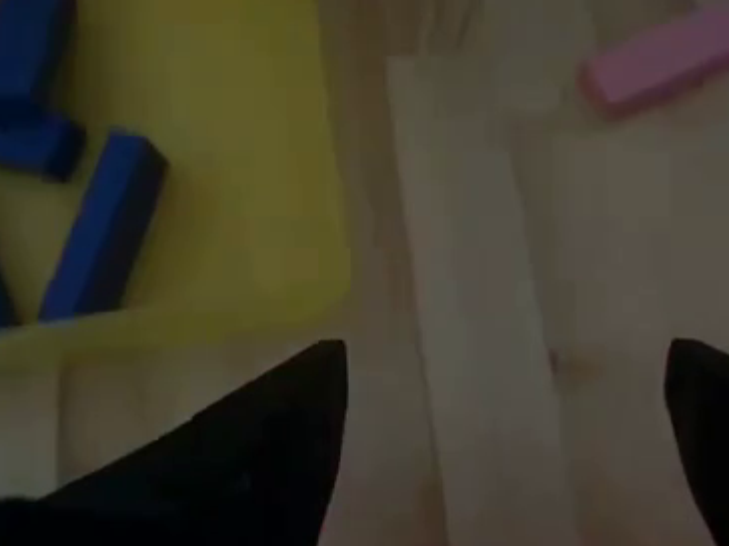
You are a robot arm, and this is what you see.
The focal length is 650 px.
Point column 225, row 29 or point column 441, row 509: which one is farther away from the camera?
1. point column 441, row 509 2. point column 225, row 29
=> 2. point column 225, row 29
Give me the range from the camera to point column 229, row 173.
1. 11.0 inches 2. 21.7 inches
=> 1. 11.0 inches
So how far away from us is point column 265, row 229 in this picture?
1. 33.0 inches 2. 6.0 inches 3. 18.7 inches 4. 10.6 inches
=> 4. 10.6 inches
What's the z-distance of point column 139, row 1 from the camera?
1. 12.2 inches 2. 17.8 inches
=> 1. 12.2 inches
